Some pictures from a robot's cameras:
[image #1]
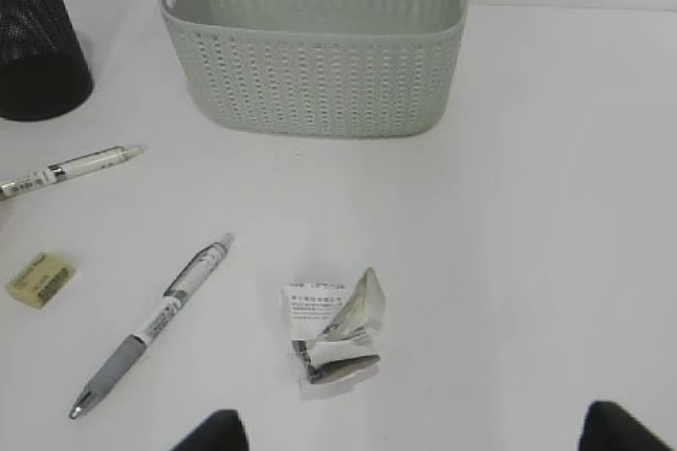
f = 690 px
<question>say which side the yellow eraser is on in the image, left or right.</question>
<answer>left</answer>
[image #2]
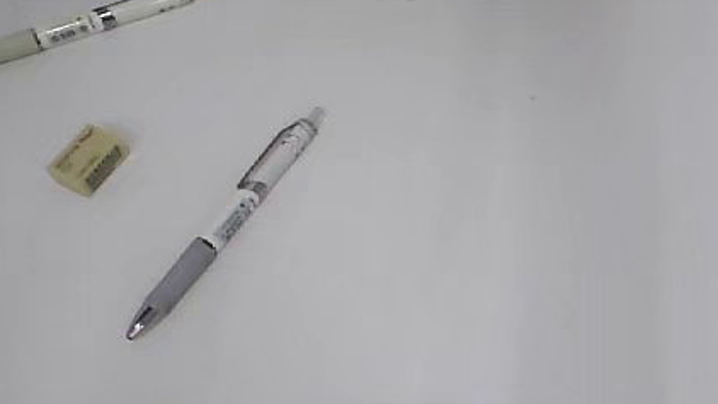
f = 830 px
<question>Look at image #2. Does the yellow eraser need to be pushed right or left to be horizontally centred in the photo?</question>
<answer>right</answer>
